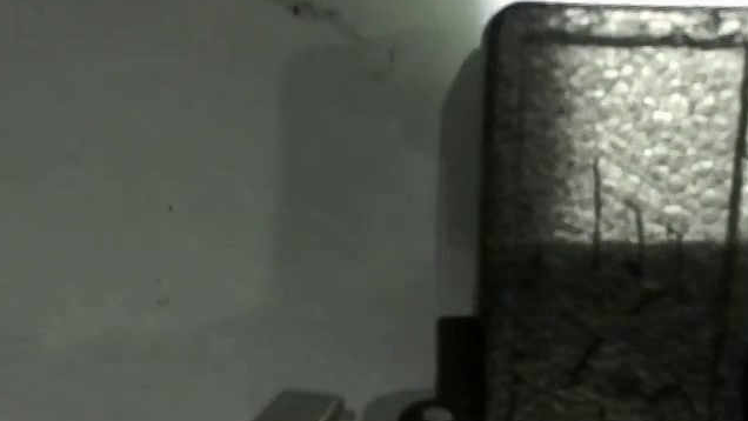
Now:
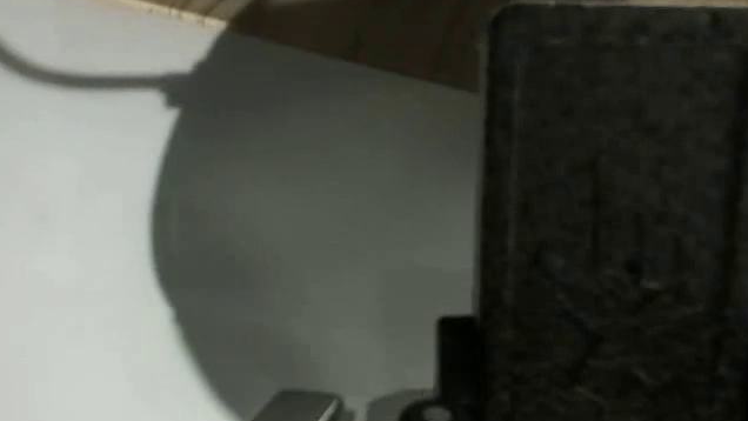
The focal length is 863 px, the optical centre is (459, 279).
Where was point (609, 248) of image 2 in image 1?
moved
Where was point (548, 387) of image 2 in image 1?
moved
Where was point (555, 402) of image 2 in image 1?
moved
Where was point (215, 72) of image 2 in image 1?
out of view
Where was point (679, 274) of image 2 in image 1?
moved
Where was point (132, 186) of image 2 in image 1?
out of view
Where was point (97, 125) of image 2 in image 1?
out of view
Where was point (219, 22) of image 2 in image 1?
out of view
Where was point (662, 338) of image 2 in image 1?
moved
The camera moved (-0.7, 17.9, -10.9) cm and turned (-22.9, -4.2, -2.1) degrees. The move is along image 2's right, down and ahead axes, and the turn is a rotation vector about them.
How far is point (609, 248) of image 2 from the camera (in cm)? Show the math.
Match in image 1: it moved, so can't triangulate
Depth by eye: about 14.9 cm
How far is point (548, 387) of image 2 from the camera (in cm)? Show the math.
Match in image 1: it moved, so can't triangulate
Depth by eye: about 15.3 cm
